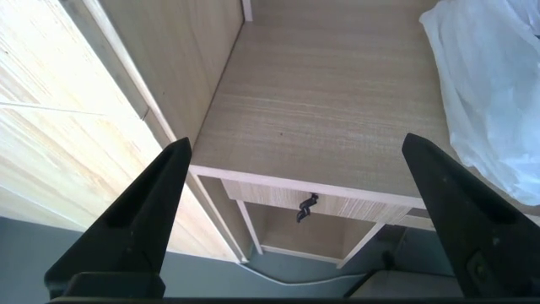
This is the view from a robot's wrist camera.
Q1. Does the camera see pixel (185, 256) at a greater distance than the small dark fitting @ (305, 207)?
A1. yes

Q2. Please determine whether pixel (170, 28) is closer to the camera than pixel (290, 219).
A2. yes

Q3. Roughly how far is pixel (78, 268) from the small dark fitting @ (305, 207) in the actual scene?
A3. ~35.6 centimeters

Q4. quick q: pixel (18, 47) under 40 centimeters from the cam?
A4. yes

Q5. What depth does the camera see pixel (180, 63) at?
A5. ~32.5 centimeters

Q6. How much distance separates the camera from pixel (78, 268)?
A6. ~6.8 centimeters

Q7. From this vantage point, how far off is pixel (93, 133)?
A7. ~31.6 centimeters

